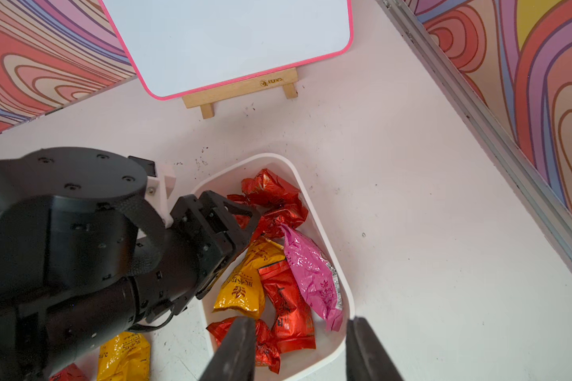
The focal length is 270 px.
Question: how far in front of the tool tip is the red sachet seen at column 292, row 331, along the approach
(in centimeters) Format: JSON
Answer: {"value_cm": 15.2}

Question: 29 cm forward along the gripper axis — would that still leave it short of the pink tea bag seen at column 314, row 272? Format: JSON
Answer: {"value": false}

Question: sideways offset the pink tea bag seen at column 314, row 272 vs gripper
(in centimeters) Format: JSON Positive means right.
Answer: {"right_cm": 0.6}

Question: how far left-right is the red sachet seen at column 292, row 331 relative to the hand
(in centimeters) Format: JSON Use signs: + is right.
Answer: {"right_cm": -2.0}

